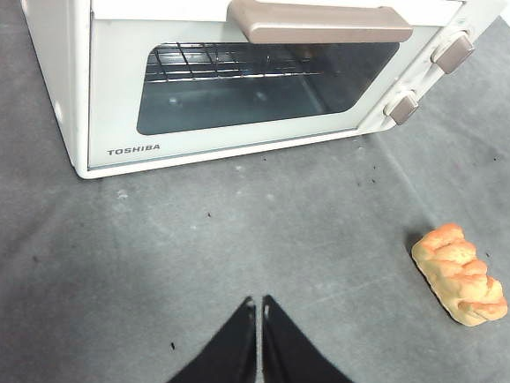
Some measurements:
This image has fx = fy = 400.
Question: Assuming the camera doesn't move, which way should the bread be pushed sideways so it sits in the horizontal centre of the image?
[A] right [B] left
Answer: B

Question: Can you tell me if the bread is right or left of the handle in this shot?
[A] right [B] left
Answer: A

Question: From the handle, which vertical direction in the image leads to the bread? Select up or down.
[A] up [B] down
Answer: B

